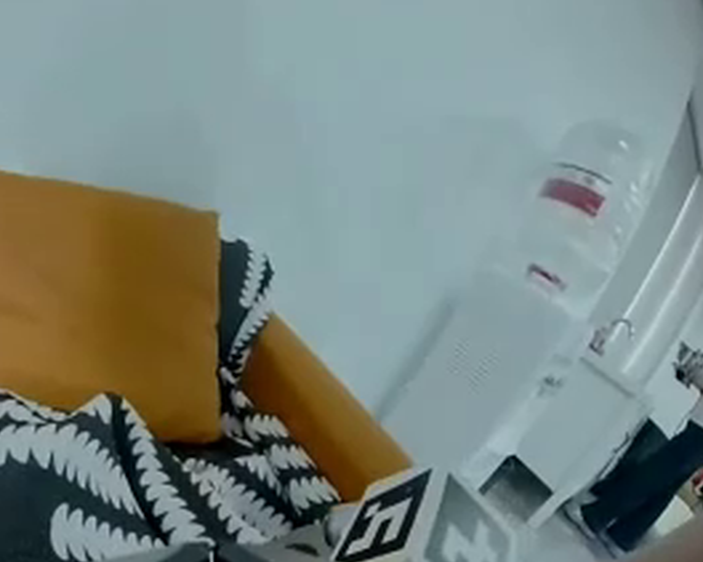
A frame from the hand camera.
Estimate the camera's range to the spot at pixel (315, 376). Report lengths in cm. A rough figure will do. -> 68 cm
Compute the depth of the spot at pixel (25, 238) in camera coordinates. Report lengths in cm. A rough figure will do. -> 39 cm
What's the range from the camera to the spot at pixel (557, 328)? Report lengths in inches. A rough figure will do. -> 40 in
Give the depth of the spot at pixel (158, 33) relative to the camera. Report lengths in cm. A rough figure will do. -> 55 cm
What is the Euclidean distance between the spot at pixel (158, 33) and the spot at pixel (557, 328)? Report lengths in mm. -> 1040 mm
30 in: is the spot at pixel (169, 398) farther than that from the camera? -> no
